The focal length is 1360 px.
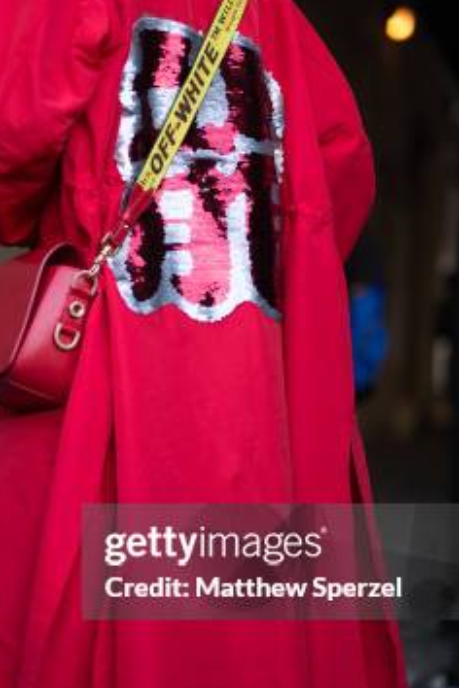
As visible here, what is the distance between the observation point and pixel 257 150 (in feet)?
6.39

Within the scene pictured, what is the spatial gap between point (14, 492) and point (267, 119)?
0.65 m

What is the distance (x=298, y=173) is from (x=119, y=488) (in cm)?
55

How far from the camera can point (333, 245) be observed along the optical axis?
2.03m

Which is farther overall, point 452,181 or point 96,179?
point 452,181

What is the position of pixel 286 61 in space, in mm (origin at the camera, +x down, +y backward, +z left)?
(-427, -2072, -86)

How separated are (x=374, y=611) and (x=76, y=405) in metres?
0.56

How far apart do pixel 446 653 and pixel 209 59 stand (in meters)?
3.26

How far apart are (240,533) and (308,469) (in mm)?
167

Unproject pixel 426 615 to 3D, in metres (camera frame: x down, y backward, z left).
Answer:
(0.99, -4.99, -0.72)

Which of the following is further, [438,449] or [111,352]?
[438,449]

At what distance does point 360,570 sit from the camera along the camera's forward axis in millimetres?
2015

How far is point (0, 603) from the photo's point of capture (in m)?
1.87

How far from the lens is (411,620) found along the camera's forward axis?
16.7 feet

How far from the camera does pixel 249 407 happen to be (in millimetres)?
1853

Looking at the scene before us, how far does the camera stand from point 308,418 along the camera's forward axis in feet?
6.45

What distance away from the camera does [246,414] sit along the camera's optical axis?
72.9 inches

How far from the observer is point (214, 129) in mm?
1915

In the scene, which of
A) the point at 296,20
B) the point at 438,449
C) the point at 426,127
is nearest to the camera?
the point at 296,20

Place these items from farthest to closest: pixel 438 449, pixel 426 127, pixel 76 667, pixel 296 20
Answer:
pixel 426 127, pixel 438 449, pixel 296 20, pixel 76 667

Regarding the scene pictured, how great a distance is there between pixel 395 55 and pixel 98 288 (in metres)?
16.6

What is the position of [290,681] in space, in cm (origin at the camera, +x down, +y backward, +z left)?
(45, -183, -8)
